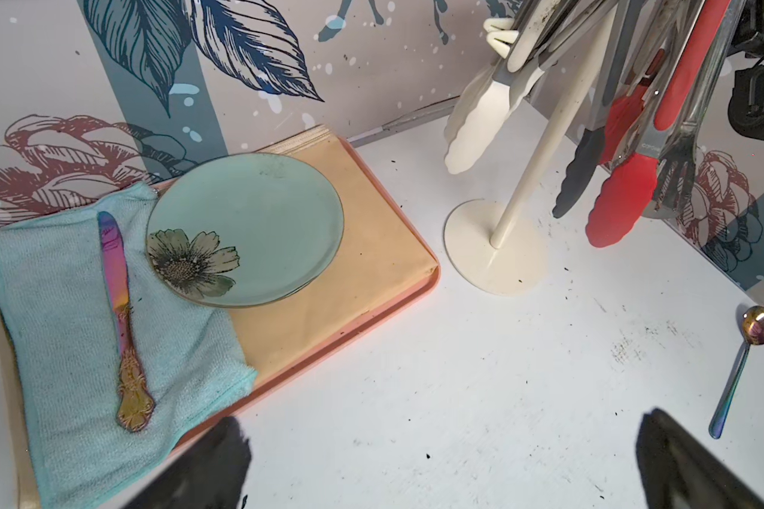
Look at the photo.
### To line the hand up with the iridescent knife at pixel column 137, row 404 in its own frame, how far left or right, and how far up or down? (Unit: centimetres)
It's 24.6 centimetres to the left and 20.0 centimetres down.

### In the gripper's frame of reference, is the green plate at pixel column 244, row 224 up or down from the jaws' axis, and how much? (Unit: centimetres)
The gripper's vertical error to the green plate at pixel column 244, row 224, expressed in its own frame, is 13.8 centimetres down.

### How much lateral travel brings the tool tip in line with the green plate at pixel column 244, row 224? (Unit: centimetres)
Estimate: 21.5 centimetres to the left.

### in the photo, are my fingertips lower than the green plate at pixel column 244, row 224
Yes.

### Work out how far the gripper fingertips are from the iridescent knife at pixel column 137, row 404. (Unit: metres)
Close to 0.357 metres.

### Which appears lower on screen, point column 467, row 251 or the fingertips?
In the shot, the fingertips appear lower than point column 467, row 251.

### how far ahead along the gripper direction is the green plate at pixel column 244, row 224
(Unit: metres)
The green plate at pixel column 244, row 224: 0.335 metres.

